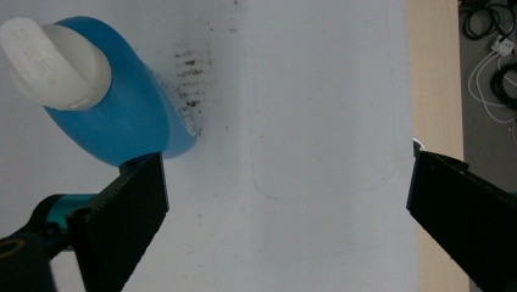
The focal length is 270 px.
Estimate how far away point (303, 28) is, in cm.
30.9
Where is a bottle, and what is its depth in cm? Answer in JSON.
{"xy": [79, 72], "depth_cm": 10.4}
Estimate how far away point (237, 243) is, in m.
0.305
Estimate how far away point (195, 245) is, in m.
0.300
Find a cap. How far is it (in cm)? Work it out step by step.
Position in the image: (60, 65)
Opposite edges: (43, 104), (62, 27)
Size in pixels = √((62 - 43)² + (104 - 27)²) = 79 px
Actual size ≈ 3.1 cm
Depth = focal length · actual size / size in pixels = 270 · 3.1 / 79 = 10.6 cm
